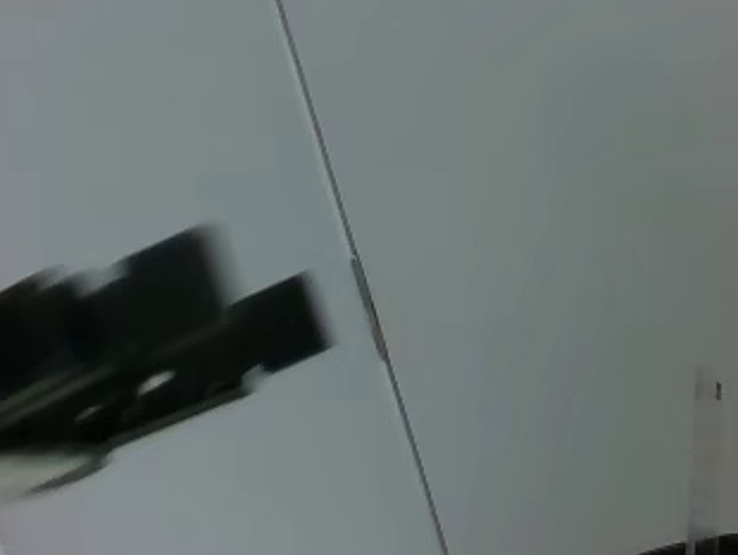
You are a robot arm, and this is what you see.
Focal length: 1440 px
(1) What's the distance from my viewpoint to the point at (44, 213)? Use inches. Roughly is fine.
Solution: around 32 inches
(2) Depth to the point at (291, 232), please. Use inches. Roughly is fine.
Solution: around 26 inches
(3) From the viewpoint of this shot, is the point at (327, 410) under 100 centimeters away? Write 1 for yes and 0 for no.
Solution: 1
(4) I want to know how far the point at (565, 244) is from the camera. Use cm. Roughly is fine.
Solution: around 56 centimeters
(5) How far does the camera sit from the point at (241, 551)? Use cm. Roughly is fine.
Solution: around 76 centimeters
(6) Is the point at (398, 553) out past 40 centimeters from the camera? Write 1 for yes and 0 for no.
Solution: 1
